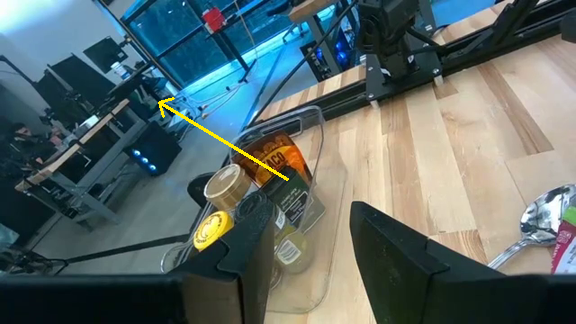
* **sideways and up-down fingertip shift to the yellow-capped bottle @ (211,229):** 0.094 m to the left; 0.115 m down.
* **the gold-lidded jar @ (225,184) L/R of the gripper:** Left.
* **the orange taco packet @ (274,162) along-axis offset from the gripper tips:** 0.291 m.
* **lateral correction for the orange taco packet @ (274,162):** Left.
